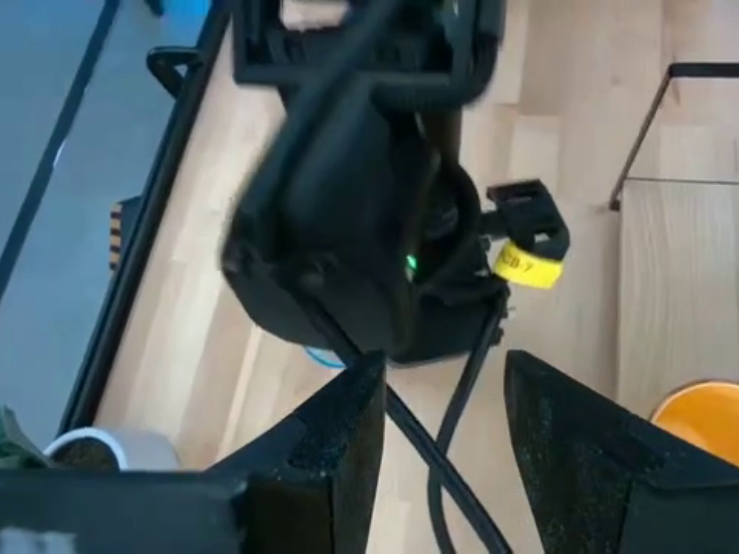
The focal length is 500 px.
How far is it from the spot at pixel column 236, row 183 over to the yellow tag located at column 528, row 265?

About 0.400 m apart.

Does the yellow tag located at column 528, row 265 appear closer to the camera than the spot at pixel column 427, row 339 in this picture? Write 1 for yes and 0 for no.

0

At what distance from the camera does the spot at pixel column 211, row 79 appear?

It's 0.642 m away.

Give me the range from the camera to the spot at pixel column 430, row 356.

Maybe 0.229 m.

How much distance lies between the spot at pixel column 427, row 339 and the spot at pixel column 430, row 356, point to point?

About 0.008 m apart.

